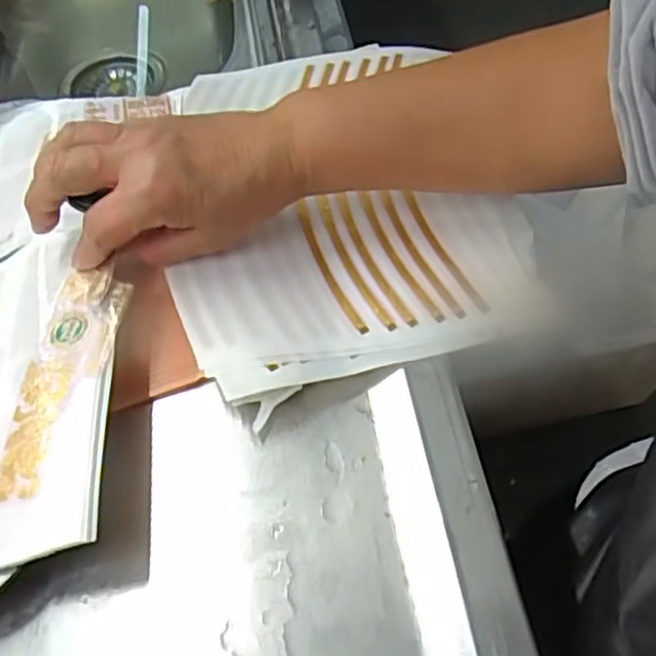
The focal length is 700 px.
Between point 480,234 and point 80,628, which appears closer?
point 80,628

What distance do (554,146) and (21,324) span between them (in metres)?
0.295

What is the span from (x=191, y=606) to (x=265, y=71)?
36.0 centimetres

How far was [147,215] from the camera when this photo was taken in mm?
339

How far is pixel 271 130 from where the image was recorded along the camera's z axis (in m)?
0.353

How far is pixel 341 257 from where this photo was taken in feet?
1.302

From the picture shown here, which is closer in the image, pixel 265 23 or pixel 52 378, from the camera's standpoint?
pixel 52 378

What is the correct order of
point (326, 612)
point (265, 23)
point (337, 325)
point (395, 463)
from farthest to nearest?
point (265, 23) → point (337, 325) → point (395, 463) → point (326, 612)

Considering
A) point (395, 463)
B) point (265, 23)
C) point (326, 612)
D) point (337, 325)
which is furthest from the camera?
point (265, 23)

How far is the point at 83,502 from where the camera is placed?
11.80 inches

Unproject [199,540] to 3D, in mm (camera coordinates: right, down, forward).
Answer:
(-58, 97, 327)

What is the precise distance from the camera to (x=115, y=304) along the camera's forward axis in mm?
364

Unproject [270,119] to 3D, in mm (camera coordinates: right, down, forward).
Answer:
(-30, -109, 359)

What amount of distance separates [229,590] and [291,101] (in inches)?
9.40

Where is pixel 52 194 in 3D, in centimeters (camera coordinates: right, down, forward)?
(-13.8, -6.7, 34.9)

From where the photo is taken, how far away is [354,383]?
0.355 metres

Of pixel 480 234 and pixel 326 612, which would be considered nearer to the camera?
pixel 326 612

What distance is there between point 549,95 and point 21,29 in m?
0.712

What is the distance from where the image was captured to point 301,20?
0.558 meters

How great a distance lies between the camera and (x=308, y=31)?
0.541 metres

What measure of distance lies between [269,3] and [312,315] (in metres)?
0.338

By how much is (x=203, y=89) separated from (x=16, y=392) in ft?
0.838

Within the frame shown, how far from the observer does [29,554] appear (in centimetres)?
29.7
